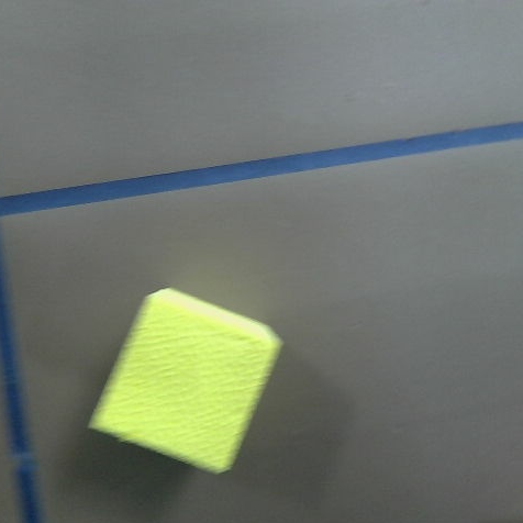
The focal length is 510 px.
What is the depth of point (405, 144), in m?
0.297
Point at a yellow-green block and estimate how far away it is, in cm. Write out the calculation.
Location: (193, 367)
Edge pixels: (121, 353), (254, 407)
Span in pixels = √((254 − 121)² + (407 − 353)²) = 144 px
Real span ≈ 6.2 cm
Depth = focal length × real span / span in pixels = 510 × 6.2 / 144 = 22.0 cm
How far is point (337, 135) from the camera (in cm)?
29.2
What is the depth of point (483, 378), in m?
0.303
